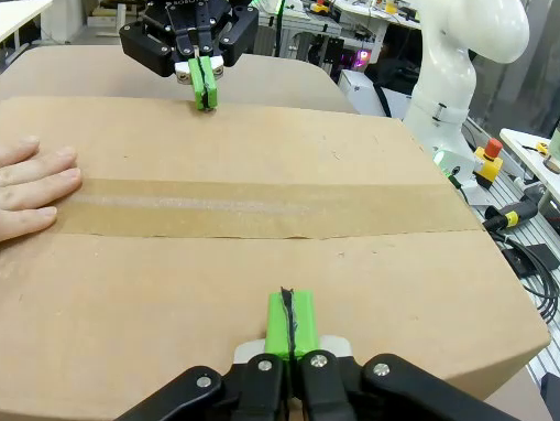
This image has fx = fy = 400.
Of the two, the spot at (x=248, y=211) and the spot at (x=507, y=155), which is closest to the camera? The spot at (x=248, y=211).
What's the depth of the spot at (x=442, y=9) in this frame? 0.592 m.
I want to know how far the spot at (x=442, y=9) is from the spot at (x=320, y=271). 0.619 m.
